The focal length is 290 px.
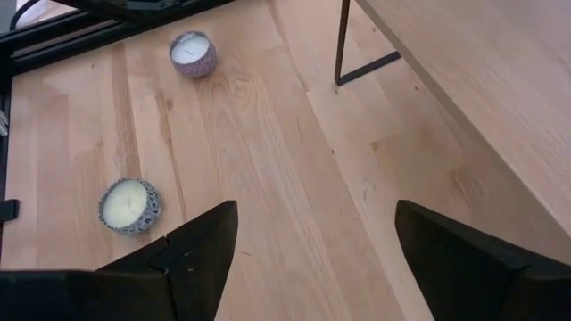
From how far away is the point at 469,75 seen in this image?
20.2 centimetres

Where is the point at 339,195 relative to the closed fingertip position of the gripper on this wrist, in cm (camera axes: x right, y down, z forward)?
(4.9, 1.9, 22.0)

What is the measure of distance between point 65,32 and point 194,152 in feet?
1.050

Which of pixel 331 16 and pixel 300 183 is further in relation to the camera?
pixel 331 16

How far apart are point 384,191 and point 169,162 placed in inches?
10.47

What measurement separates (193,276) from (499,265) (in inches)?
2.70

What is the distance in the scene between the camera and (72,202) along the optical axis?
1.193 feet

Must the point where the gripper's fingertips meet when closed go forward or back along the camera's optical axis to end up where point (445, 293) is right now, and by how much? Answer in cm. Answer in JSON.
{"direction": "back", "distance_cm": 3.1}

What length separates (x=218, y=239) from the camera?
0.279 feet

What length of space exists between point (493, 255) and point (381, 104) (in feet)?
1.069

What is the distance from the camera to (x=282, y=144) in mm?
361

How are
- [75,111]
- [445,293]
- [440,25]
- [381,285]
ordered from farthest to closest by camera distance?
1. [75,111]
2. [381,285]
3. [440,25]
4. [445,293]

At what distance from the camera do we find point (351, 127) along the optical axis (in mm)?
359

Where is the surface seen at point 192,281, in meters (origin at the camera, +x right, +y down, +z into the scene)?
(-0.023, 0.029, 0.070)

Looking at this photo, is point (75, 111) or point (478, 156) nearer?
point (478, 156)

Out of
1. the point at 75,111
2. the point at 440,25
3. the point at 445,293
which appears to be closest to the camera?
the point at 445,293

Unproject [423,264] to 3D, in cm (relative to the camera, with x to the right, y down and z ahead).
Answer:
(4.2, 3.1, 8.8)

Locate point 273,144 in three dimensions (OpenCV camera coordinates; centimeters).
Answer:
(-1.7, -2.2, 36.2)

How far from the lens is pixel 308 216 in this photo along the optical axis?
325 mm

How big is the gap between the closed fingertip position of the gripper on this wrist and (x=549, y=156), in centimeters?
16.5

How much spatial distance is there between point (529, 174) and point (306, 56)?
30.6 centimetres

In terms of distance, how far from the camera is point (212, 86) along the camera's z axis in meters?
0.406

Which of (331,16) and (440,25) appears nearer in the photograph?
(440,25)

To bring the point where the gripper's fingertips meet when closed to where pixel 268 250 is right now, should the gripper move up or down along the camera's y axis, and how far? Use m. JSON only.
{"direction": "down", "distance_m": 0.077}

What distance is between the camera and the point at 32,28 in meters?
0.458

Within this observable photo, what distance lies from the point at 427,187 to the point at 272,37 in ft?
0.979

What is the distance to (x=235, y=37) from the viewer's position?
1.429 ft
